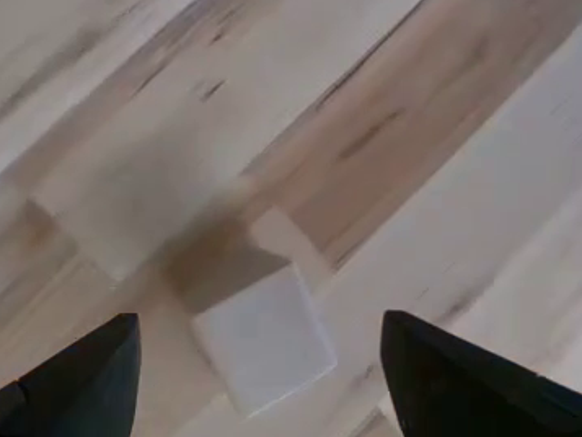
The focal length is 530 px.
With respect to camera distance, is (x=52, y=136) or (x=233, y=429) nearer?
(x=52, y=136)

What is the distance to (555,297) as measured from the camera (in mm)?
206

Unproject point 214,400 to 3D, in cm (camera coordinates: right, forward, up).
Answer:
(-2.4, 15.8, -5.6)

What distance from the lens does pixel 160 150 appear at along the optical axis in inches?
5.81

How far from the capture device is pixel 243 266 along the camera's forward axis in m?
0.150

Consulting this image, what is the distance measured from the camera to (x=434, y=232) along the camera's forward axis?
0.184 metres

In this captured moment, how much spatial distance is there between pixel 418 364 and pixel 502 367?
0.046ft

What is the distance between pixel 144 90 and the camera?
145 mm

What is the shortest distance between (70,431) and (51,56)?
0.106 m

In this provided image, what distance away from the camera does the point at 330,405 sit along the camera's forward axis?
17.3 cm

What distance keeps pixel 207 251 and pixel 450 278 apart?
8.6 centimetres

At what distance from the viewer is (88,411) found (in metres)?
0.071

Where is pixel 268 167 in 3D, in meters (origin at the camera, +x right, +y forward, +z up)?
(-0.007, 0.160, 0.015)

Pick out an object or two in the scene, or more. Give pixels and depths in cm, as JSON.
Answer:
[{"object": "tan cube", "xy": [266, 336], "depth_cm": 13.2}]

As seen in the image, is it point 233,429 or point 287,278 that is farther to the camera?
point 233,429

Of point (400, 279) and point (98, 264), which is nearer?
point (98, 264)

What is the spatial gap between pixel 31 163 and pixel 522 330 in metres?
0.174

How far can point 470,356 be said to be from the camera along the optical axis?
0.087 m
